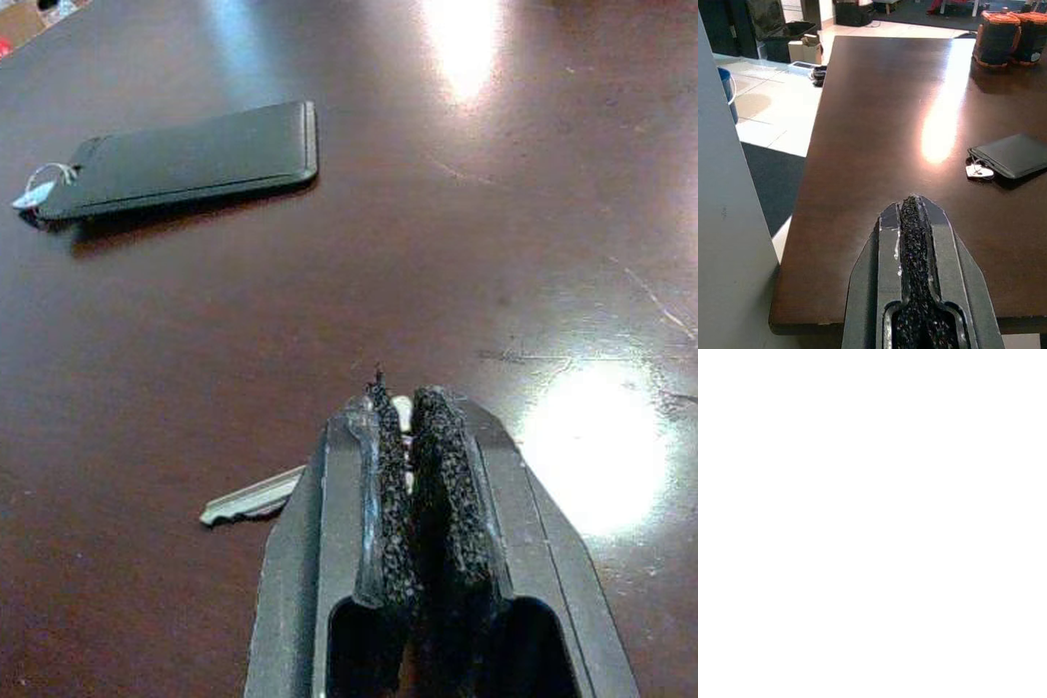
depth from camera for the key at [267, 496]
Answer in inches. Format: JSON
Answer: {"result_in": 5.2}
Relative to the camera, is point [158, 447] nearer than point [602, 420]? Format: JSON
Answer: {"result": false}
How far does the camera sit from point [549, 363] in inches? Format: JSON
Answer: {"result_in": 5.5}
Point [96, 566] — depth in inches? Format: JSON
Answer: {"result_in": 5.1}
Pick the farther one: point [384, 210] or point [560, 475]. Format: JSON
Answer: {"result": "point [384, 210]"}
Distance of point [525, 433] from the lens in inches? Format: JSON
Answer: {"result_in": 5.1}
